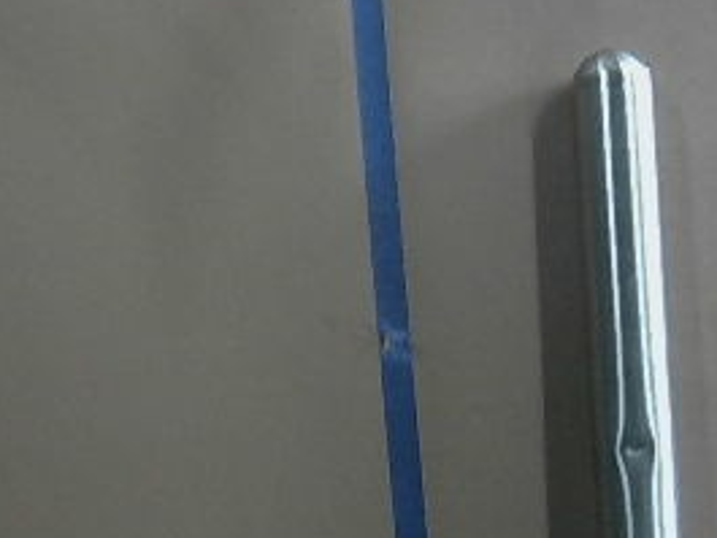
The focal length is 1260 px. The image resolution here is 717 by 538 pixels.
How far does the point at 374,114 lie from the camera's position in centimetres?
38.6

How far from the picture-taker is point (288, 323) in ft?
1.27

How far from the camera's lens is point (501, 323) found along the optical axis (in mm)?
386

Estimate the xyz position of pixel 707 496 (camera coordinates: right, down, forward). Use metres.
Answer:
(0.107, 0.070, 0.384)

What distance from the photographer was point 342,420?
0.39m

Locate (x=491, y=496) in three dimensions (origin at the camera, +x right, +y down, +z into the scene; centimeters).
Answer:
(4.1, 7.0, 38.6)

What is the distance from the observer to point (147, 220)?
389 millimetres

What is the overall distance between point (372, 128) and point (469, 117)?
1.19 inches

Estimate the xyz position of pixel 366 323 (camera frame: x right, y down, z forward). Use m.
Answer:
(0.003, 0.017, 0.387)

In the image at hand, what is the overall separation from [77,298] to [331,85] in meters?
0.10

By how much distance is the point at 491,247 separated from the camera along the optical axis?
1.265ft

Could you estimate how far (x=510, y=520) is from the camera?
0.39m

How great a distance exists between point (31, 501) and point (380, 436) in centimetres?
10.8

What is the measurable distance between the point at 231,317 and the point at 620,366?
119 millimetres

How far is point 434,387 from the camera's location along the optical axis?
0.39 m

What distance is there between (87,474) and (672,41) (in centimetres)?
22.3

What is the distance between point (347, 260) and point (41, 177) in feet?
0.32

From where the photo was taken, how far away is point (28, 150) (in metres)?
0.39
